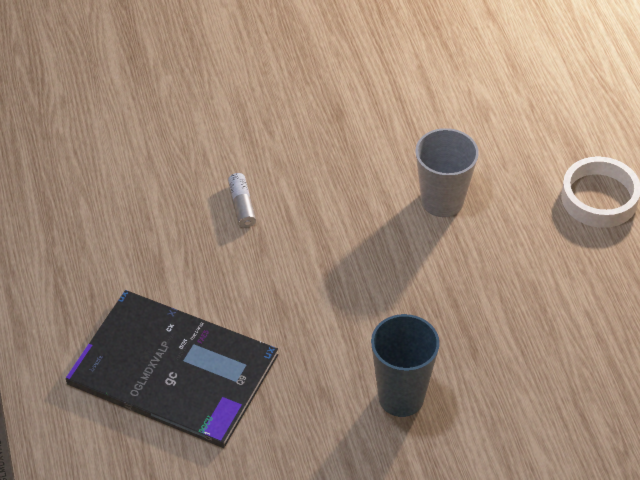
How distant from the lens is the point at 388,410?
167.2cm

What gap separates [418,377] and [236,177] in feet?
1.288

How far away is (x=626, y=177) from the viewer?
73.50 inches

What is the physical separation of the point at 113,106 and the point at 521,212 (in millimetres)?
532

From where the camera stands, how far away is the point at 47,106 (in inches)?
77.34

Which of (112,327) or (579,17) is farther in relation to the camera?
(579,17)

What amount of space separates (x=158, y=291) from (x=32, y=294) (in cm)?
14.4

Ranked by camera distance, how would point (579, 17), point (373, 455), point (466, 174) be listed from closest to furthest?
point (373, 455), point (466, 174), point (579, 17)

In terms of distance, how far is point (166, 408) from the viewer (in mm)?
1668

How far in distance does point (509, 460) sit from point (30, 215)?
64.2 cm

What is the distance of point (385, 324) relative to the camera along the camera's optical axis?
1627 millimetres

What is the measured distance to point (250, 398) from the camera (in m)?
1.688

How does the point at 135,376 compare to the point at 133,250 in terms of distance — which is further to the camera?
the point at 133,250

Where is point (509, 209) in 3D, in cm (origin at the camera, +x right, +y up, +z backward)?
(22.7, 3.7, -185.7)

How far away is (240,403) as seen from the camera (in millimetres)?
1672

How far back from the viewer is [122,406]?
1.683 metres

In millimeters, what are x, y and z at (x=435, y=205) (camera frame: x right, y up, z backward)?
(136, 41, -1831)
